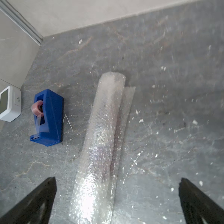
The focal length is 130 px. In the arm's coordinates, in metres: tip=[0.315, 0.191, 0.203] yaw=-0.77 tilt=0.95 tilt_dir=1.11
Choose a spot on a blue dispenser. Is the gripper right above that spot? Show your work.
Blue dispenser: pixel (48, 118)
Where the gripper would land: (156, 177)
Error right in the image ≈ -0.283 m
Error up in the image ≈ 0.141 m
Image right, in the arm's axes = (cos(yaw), sin(yaw)) = (cos(-0.77), sin(-0.77)) = (0.718, -0.696)
Image up, in the arm's axes = (-sin(yaw), cos(yaw)) = (0.696, 0.718)
Move = error right × image right + error up × image up = -0.283 × (0.718, -0.696) + 0.141 × (0.696, 0.718) = (-0.105, 0.298) m
New position = tip + move = (0.315, 0.191) + (-0.105, 0.298) = (0.210, 0.489) m
Distance to move = √((-0.105)² + 0.298²) = 0.316 m
Lined up (within 0.02 m)? 0.316 ≥ 0.02, so no
